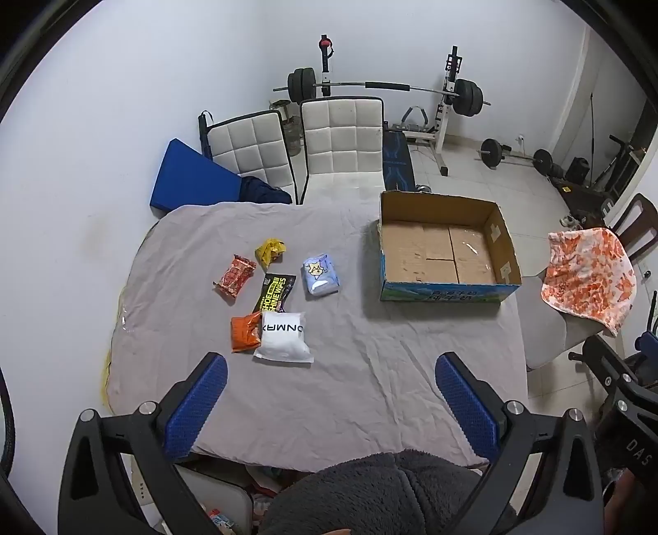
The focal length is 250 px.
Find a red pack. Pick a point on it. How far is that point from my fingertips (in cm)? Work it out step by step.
Where the fingertips would meet: at (329, 345), depth ≈ 13.1 cm
Red pack: at (235, 275), depth ≈ 59.8 cm
Ahead = object depth − fingertip depth = 59.8 − 13.1 = 46.7 cm
Right of the fingertips ≈ -23.4 cm
Down from the fingertips ≈ -4.4 cm
Total distance = √(ahead² + right² + down²) = √(46.7² + (-23.4)² + (-4.4)²) = 52.4 cm
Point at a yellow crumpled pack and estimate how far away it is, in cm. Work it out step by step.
Position in the image: (269, 251)
Edge pixels: (258, 263), (280, 240)
Apparent size = √((280 − 258)² + (263 − 240)²) = 32 px
True size ≈ 8.2 cm
Depth = focal length × true size / apparent size = 250 × 8.2 / 32 = 64.1 cm
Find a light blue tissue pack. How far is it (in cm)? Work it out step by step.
Position in the image: (320, 275)
Edge pixels: (314, 257), (325, 295)
Apparent size = √((325 − 314)² + (295 − 257)²) = 40 px
True size ≈ 9.6 cm
Depth = focal length × true size / apparent size = 250 × 9.6 / 40 = 60.0 cm
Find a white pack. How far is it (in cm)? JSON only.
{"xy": [284, 336], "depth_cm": 49.2}
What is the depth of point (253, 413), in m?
0.451
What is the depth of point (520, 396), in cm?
42.1
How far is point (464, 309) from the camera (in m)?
0.538
